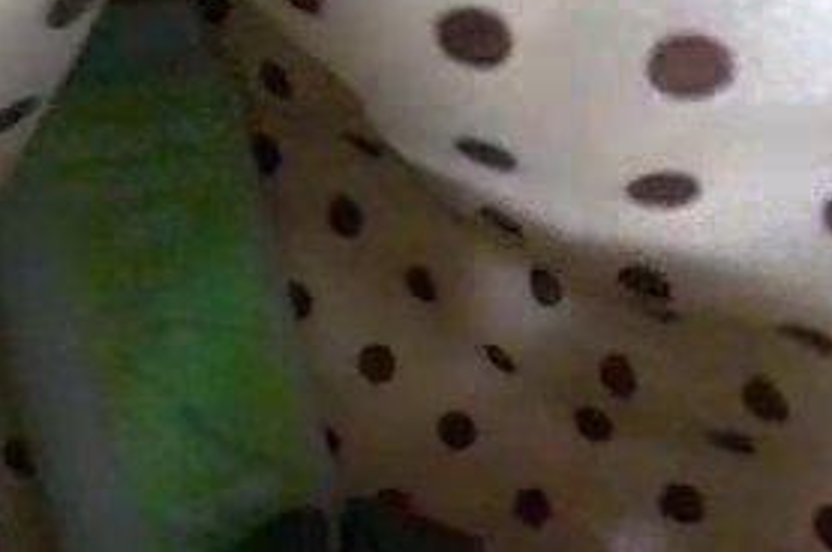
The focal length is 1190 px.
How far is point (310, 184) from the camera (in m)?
0.100
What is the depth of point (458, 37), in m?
0.072
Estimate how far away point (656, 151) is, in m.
0.075
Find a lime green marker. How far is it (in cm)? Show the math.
Pixel: (148, 352)
Edges: (12, 401), (290, 323)
Span in the image = √((290 - 12)² + (401 - 323)²) = 289 px
Physical span ≈ 2.4 cm
Depth = focal length · physical span / span in the image = 1190 · 2.4 / 289 = 9.9 cm
